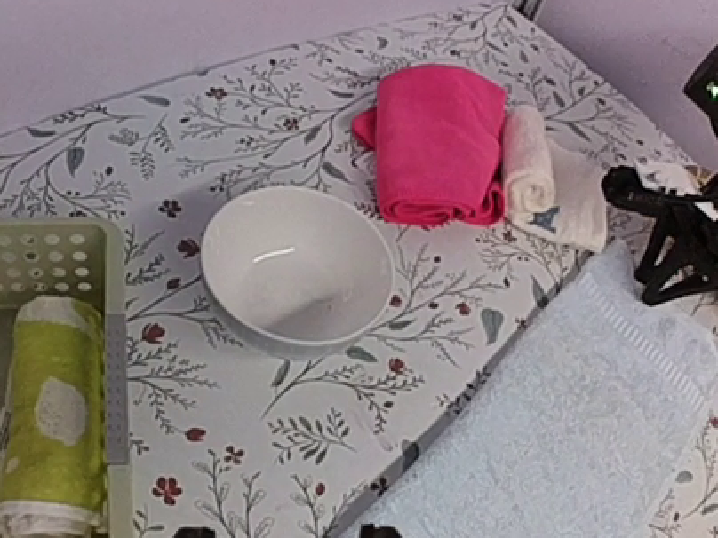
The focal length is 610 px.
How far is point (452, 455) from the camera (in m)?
0.369
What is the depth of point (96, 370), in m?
0.318
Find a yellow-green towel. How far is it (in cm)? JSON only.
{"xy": [52, 467], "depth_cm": 26.9}
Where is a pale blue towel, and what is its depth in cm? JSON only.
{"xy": [523, 510], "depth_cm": 35.0}
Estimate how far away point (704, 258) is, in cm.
40.3
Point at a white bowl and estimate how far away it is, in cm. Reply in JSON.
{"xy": [297, 267], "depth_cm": 41.0}
